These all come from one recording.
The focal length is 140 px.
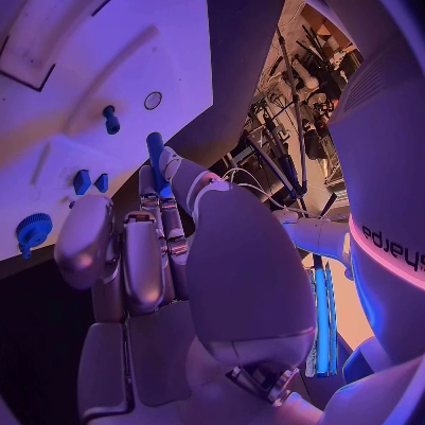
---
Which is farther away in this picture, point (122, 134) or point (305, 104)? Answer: Point (305, 104).
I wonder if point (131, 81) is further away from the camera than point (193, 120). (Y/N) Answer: N.
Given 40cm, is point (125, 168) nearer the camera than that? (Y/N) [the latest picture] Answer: Y.
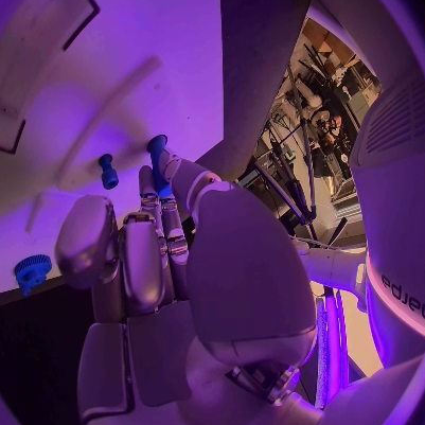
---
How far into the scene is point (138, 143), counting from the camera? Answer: Approximately 11.1cm.
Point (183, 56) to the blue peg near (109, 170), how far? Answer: Approximately 8.7cm.
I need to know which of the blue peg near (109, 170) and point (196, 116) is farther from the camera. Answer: Point (196, 116).
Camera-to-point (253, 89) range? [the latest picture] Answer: Approximately 16.5cm.
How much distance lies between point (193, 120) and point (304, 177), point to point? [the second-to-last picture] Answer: Approximately 62.1cm.
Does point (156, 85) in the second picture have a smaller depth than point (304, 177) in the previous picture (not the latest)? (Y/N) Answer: Y.
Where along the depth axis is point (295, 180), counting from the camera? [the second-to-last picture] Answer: Approximately 65.4cm.
